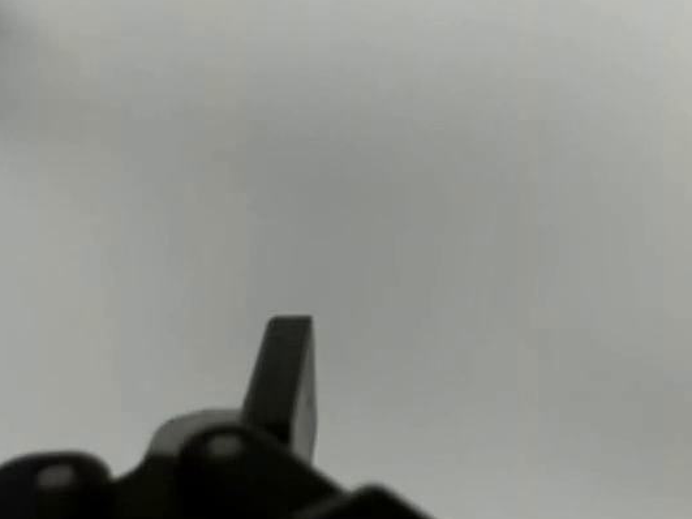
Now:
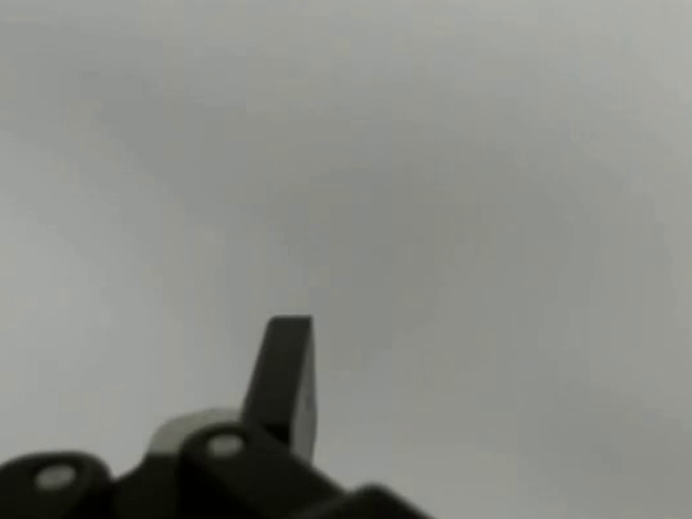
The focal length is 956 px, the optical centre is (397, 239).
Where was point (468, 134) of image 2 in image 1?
[478, 304]
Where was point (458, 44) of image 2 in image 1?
[460, 231]
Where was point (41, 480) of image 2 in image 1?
on the gripper
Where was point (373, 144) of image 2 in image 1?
[396, 321]
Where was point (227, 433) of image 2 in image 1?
on the gripper
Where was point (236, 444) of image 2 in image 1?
on the gripper
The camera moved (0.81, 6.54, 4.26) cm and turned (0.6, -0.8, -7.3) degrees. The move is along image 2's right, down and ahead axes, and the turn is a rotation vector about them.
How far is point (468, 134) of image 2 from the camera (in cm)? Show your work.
In image 1: (478, 304)
Lens distortion: small
With the camera's turn undone = (478, 304) rotated by (-0.6, 0.8, 7.3) degrees = (482, 325)
Shift in y = 325 - 134 = 191 px
Pixels from centre = 325 - 239 = 86 px
Depth = (focal length · move down - pixels from centre · move ahead) / shift = (956 · 6.54 - 86 · 4.26) / 191 = (6252.24 - 366.36) / 191 = 5885.88 / 191 = 30.8 cm
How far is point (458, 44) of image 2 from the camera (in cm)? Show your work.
In image 1: (460, 231)
Lens distortion: small
With the camera's turn undone = (460, 231) rotated by (-0.6, 0.8, 7.3) degrees = (473, 250)
Shift in y = 250 - 44 = 206 px
Pixels from centre = 250 - 239 = 11 px
Depth = (focal length · move down - pixels from centre · move ahead) / shift = (956 · 6.54 - 11 · 4.26) / 206 = (6252.24 - 46.86) / 206 = 6205.38 / 206 = 30.1 cm
